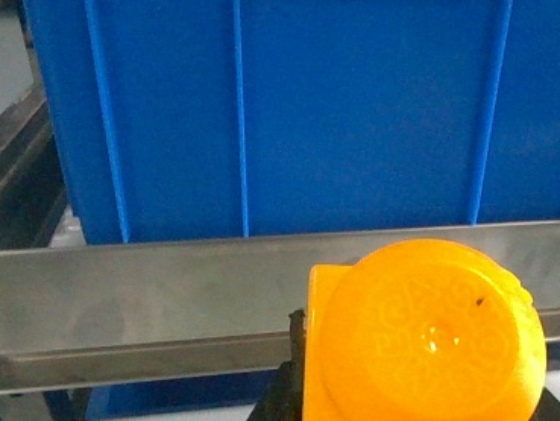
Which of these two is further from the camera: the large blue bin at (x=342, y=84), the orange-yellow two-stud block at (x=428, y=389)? The large blue bin
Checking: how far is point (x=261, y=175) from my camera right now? 33.9cm
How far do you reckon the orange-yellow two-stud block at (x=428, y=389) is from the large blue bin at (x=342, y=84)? 26.8cm
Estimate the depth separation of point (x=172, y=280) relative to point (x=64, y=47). 5.0cm
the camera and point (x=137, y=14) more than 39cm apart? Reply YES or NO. NO
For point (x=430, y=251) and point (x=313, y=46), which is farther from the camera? Point (x=313, y=46)
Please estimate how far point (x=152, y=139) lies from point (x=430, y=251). 26.7cm
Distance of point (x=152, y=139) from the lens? 32.6cm
